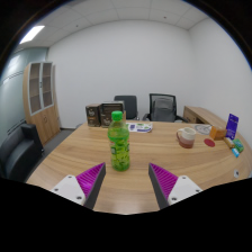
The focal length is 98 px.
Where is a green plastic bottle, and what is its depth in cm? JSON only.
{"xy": [118, 143], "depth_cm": 26.9}
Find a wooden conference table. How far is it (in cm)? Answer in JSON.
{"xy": [135, 186], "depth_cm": 25.8}
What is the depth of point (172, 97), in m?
1.326
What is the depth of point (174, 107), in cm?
125.3
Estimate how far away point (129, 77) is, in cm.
160.5
